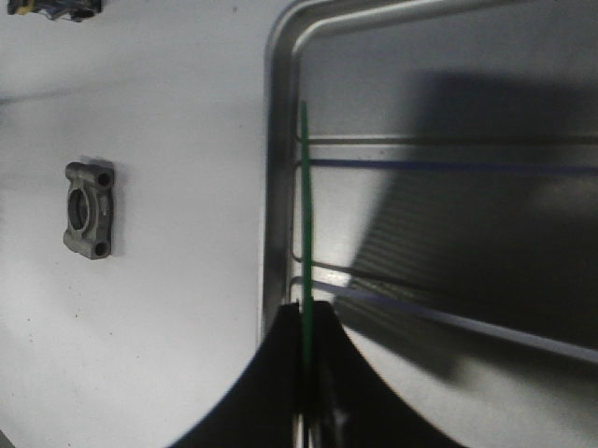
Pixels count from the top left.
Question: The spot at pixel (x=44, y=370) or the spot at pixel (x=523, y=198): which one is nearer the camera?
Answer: spot at pixel (x=523, y=198)

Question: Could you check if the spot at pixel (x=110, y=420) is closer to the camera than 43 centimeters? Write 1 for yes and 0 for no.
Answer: 1

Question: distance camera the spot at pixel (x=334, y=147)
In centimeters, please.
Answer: 15.7

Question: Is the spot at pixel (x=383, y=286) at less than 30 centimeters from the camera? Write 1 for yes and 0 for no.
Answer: 1

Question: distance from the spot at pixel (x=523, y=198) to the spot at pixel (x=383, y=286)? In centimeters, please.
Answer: 5.0

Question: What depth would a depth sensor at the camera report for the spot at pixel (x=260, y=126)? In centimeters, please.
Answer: 18.4

